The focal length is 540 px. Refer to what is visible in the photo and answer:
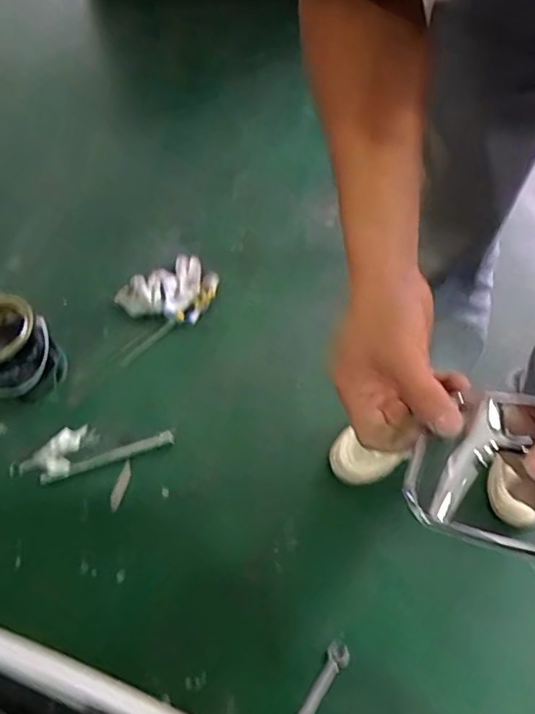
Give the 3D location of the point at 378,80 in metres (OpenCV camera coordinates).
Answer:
(0.078, -0.194, 0.385)

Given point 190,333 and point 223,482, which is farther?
point 190,333

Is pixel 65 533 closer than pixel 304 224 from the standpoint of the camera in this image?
Yes

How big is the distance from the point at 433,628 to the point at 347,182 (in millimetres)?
719

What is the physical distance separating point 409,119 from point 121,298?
0.911 m

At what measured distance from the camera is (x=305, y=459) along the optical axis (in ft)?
3.482

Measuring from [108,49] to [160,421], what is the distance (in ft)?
5.859

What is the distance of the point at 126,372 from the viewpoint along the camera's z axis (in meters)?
1.092

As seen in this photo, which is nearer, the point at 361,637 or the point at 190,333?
the point at 361,637

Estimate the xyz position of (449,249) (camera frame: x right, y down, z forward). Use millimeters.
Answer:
(196, -116, 581)

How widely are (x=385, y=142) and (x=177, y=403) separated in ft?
2.389

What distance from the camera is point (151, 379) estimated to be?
1.062 meters

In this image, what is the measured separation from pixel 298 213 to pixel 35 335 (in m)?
0.625

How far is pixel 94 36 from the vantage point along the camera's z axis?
6.956 feet

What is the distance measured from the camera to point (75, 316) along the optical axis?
123.1 centimetres

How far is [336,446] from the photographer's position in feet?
3.097

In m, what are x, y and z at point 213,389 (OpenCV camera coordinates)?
(-0.102, 0.063, 1.043)

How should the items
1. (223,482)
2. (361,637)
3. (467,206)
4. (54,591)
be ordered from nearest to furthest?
(467,206)
(361,637)
(54,591)
(223,482)

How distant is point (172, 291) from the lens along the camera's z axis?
3.942ft

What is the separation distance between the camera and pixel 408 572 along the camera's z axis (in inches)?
33.24

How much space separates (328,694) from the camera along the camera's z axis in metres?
0.763

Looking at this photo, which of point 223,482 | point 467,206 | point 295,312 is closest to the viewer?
point 467,206
